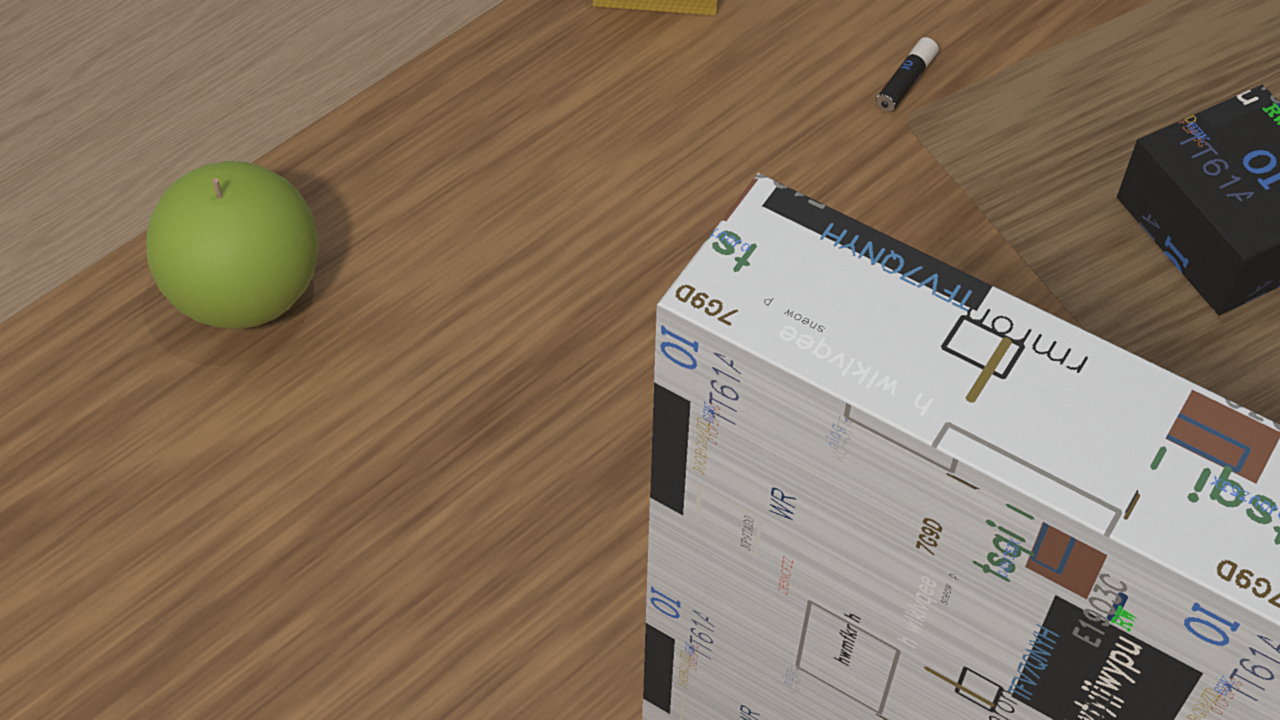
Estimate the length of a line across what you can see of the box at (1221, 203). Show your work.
Actual span ≈ 8.4 cm
Opposite edges: (1184, 119), (1261, 294)
Span in pixels = sqrt((1261 - 1184)^2 + (294 - 119)^2) = 191 px
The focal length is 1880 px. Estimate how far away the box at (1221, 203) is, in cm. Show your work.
Distance = focal length * actual span / span in pixels = 1880 * 8.4 / 191 = 82.7 cm
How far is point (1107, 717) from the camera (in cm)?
50.4
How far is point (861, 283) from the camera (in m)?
0.481
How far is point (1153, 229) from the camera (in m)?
0.839
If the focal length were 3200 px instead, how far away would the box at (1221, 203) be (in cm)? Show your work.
Distance = focal length * actual span / span in pixels = 3200 * 8.4 / 191 = 140.7 cm
